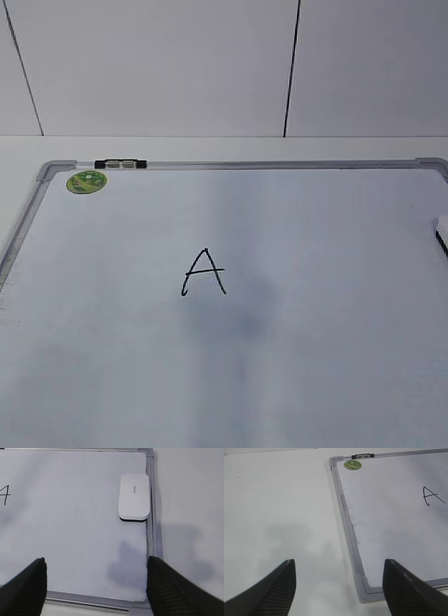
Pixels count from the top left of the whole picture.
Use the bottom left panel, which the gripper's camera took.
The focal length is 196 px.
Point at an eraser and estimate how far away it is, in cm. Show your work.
Location: (134, 501)
Edge pixels: (119, 496), (149, 496)
Apparent size = 149 - 119 = 30 px
Physical size ≈ 6.3 cm
Depth = focal length × physical size / apparent size = 196 × 6.3 / 30 = 41.2 cm
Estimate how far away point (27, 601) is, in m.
0.091
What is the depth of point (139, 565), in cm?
34.1
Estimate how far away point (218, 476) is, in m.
0.479
